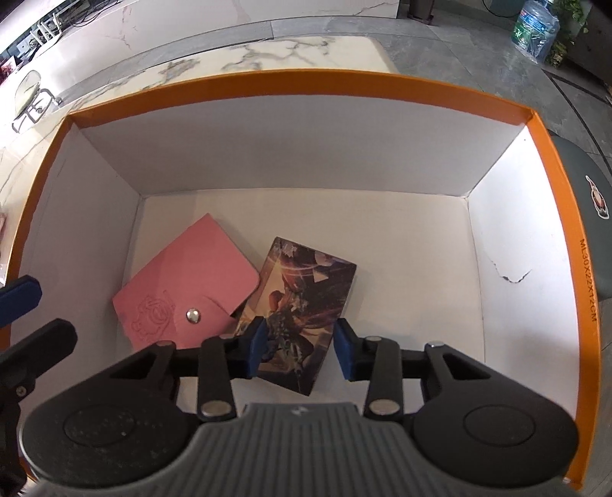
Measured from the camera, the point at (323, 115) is 14.6 centimetres away.
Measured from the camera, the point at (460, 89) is 11.5 centimetres away.
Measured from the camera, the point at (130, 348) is 19.1 centimetres away.
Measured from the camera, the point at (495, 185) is 17.1 centimetres away.
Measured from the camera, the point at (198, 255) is 19.1 centimetres away.
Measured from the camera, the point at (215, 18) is 94.1 centimetres away.
